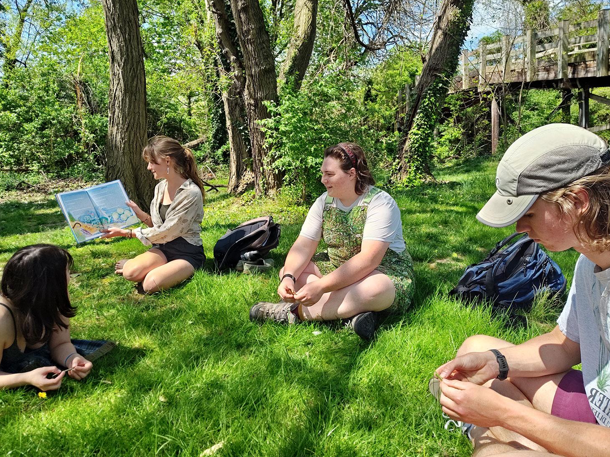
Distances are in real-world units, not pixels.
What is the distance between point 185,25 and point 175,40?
1.99m

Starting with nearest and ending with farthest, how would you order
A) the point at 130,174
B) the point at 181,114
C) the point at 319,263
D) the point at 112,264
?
the point at 319,263 < the point at 112,264 < the point at 130,174 < the point at 181,114

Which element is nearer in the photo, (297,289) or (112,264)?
(297,289)

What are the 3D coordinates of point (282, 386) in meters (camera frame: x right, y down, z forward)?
(-0.13, 0.91, 2.53)

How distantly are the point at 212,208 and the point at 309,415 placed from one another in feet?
21.5

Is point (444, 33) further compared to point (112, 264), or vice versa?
point (444, 33)

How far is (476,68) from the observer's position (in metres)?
14.5

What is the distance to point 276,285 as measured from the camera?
3963 millimetres

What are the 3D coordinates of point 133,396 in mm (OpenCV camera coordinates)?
(-966, 948, 2473)

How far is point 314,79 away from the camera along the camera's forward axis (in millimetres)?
7713

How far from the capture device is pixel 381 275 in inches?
120

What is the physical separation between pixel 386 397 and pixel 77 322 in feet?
8.38

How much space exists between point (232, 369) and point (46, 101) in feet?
46.6

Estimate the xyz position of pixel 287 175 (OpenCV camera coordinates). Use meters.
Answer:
(-0.30, -0.92, 7.63)

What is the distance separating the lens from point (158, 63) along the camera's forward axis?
15.3m

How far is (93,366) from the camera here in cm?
280

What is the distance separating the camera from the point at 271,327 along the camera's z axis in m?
3.23

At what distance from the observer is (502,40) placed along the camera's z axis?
13.6 metres

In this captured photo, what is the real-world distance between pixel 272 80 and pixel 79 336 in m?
5.71

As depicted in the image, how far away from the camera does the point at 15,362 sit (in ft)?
8.44

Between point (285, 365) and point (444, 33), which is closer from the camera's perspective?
point (285, 365)

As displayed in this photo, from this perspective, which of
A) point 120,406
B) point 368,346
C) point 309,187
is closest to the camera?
point 120,406

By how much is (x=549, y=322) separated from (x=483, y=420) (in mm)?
1874
